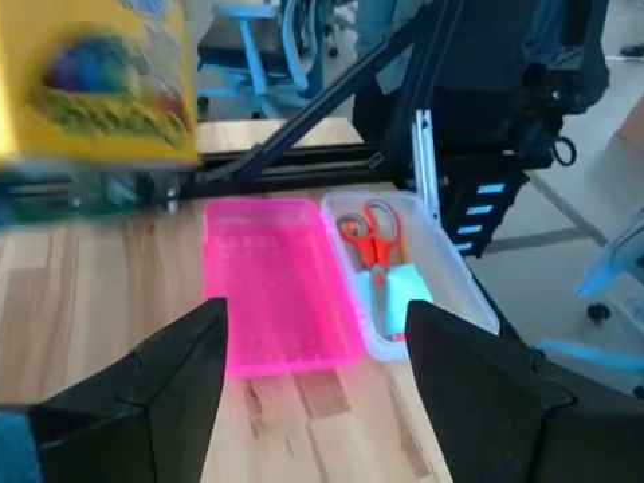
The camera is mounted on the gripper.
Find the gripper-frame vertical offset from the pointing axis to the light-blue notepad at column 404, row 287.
For the arm to point straight at the light-blue notepad at column 404, row 287, its up/down shift in the tool frame is 0.137m down.
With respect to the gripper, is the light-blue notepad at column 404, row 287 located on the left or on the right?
From the hand's current position, the light-blue notepad at column 404, row 287 is to the right.
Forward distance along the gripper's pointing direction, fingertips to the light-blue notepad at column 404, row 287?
Moving straight along its axis, the tool tip reaches the level of the light-blue notepad at column 404, row 287 after 0.308m.
